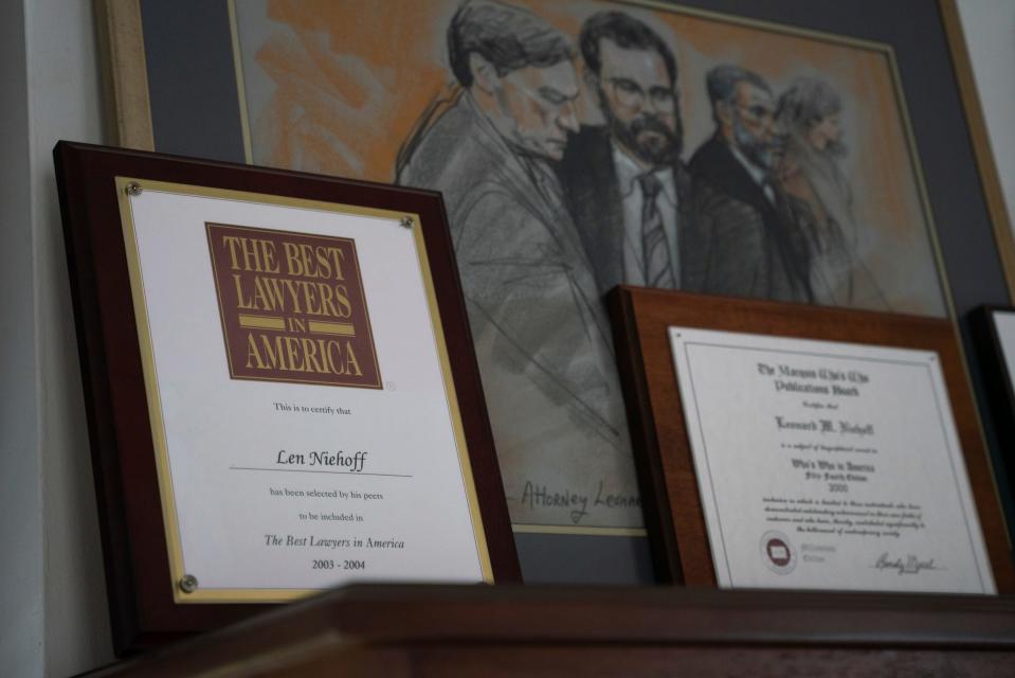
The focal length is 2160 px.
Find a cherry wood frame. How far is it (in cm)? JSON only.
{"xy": [129, 399], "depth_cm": 137.9}
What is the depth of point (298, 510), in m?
1.404
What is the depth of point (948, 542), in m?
1.700
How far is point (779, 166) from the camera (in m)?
1.823
